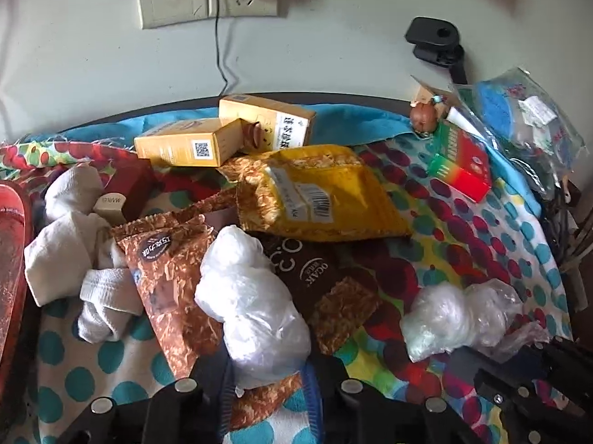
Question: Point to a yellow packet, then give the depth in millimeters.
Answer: <327, 197>, 171 mm

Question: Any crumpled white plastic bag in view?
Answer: Yes

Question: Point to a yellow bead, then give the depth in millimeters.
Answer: I don't see the yellow bead anywhere in the frame.

